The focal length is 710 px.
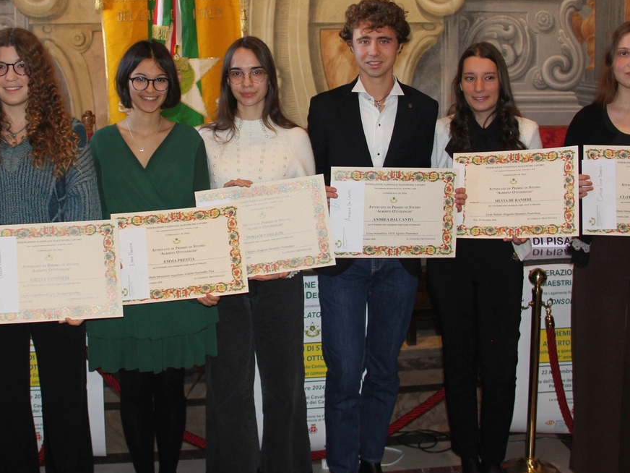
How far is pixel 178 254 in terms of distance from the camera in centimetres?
249

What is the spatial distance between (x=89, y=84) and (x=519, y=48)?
12.3 ft

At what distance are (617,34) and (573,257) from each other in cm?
90

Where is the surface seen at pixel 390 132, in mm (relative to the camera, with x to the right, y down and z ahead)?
(293, -409, 2828)

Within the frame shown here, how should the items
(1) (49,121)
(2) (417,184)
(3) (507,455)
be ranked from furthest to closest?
(3) (507,455), (2) (417,184), (1) (49,121)

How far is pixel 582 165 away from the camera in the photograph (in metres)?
2.90

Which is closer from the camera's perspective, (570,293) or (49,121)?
(49,121)

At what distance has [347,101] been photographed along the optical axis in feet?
9.13

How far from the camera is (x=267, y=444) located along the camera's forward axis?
2960 millimetres

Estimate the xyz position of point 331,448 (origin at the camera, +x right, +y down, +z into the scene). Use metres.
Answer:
(0.06, 0.87, 2.99)

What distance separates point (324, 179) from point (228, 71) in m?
0.54

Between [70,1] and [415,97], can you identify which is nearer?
[415,97]

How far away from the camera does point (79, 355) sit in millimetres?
2488

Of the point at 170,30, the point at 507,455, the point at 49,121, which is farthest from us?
the point at 170,30

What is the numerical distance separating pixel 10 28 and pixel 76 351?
1.14m

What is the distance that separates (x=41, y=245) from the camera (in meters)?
2.32

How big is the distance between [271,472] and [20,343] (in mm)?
1175

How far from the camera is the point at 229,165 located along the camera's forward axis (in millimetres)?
2687

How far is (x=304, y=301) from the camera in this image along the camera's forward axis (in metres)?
3.15

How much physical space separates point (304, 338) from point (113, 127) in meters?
1.32

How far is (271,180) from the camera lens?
2.65 m

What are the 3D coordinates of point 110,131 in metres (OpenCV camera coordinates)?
(-0.75, -0.39, 2.55)

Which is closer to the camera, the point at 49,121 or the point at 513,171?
the point at 49,121
